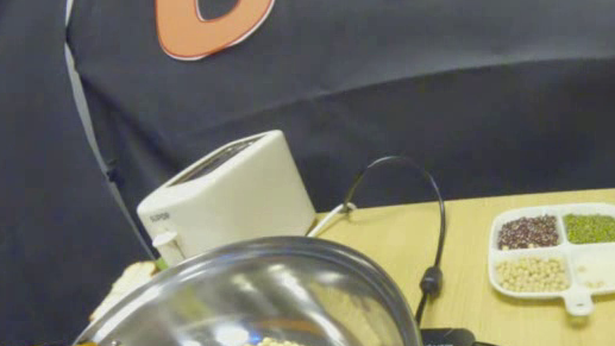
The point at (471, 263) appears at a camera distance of 36.0 cm.
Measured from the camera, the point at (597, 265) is 26.5 cm away.
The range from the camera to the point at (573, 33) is 44.9 cm.
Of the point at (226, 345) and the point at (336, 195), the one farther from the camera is the point at (336, 195).
